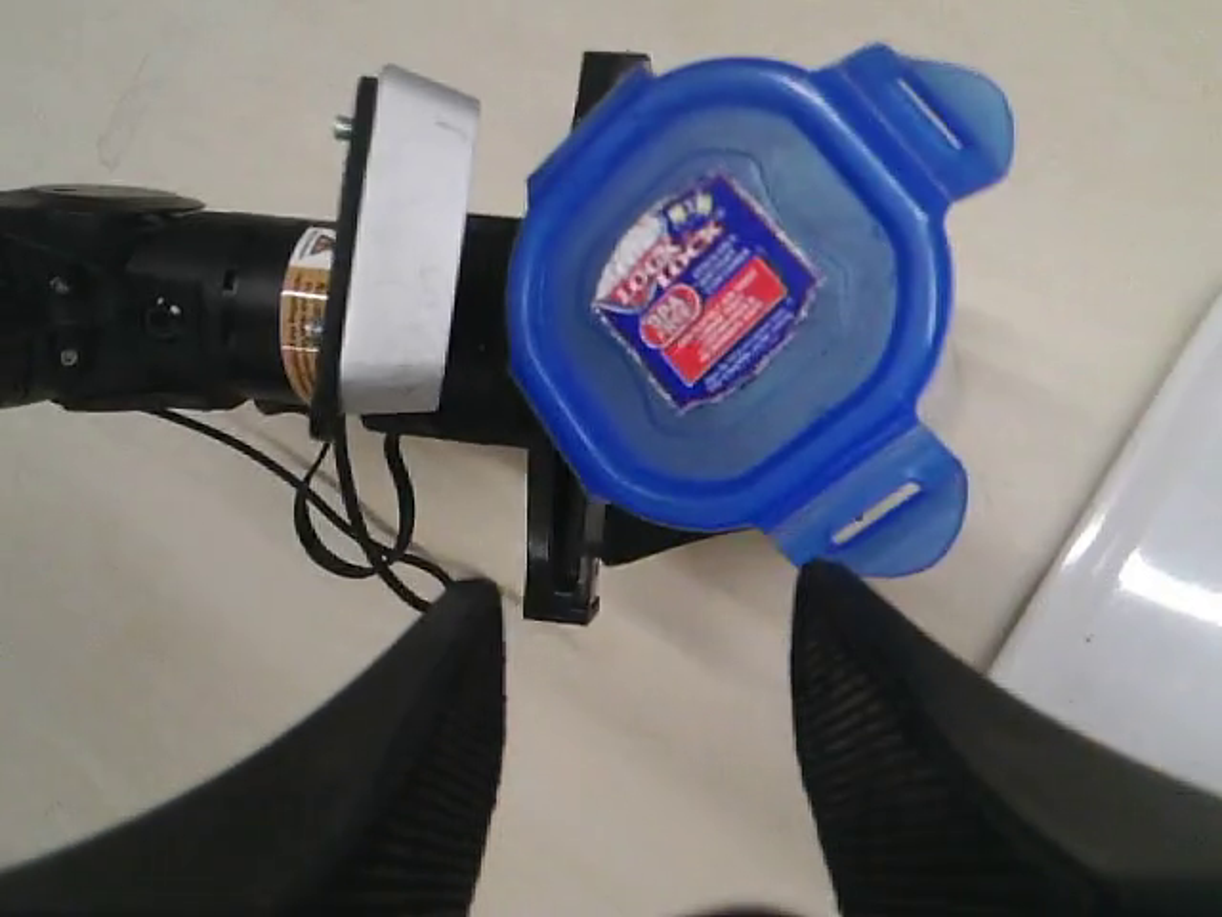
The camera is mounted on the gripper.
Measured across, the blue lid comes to 9.0 cm.
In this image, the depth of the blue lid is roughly 18.8 cm.
